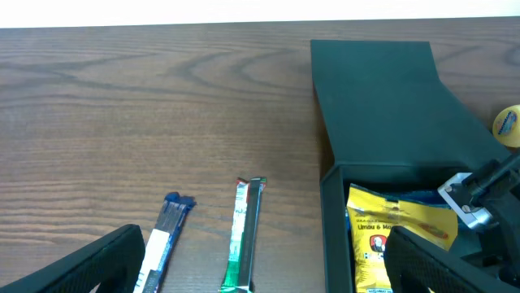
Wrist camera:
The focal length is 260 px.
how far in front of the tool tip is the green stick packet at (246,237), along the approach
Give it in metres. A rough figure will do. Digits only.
0.16
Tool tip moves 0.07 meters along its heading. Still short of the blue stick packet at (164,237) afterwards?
yes
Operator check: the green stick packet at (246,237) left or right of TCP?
left
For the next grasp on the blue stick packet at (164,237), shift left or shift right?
left
